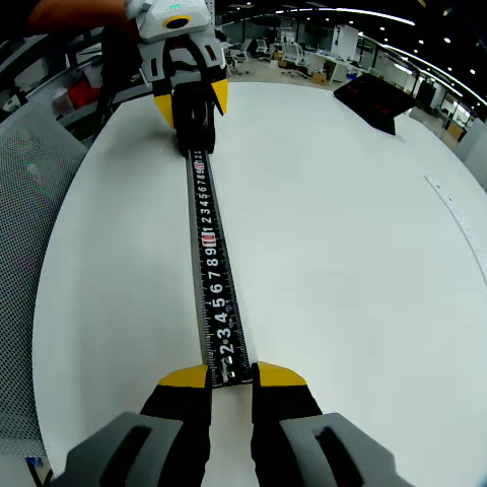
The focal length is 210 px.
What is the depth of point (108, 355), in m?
0.123
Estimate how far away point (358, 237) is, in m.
0.173
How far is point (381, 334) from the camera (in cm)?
12.8
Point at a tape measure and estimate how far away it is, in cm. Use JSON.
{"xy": [220, 322], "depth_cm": 13.3}
